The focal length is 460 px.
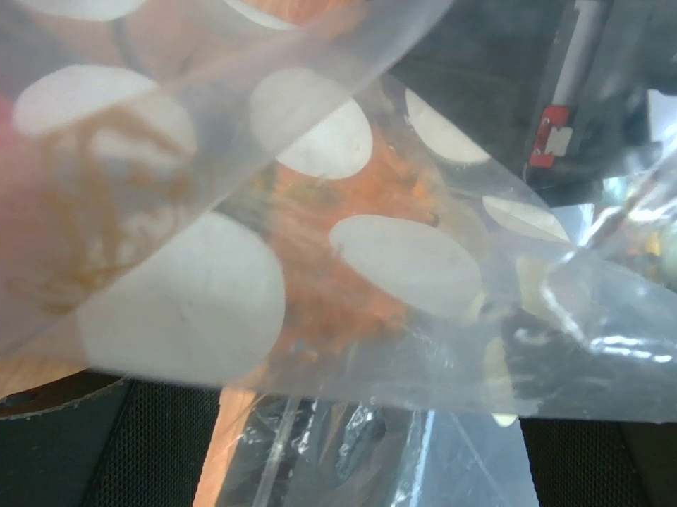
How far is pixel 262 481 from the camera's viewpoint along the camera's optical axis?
9.01 inches

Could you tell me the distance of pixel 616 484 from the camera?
0.248 ft

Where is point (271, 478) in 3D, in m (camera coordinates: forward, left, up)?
(0.233, 0.034, -0.114)

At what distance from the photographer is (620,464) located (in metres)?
0.074

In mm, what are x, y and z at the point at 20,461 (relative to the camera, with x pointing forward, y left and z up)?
(61, 41, -27)

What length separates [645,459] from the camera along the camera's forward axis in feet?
0.222

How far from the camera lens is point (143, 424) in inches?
3.61

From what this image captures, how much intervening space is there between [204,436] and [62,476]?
0.195 ft

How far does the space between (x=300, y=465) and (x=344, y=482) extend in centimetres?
3.8

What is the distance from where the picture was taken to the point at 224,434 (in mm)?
214

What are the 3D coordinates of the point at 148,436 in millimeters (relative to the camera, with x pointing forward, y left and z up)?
(94, 38, -37)

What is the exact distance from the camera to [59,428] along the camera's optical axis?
0.224ft

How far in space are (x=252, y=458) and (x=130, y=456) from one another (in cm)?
15.2

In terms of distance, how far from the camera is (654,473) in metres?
0.065

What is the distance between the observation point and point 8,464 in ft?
0.194
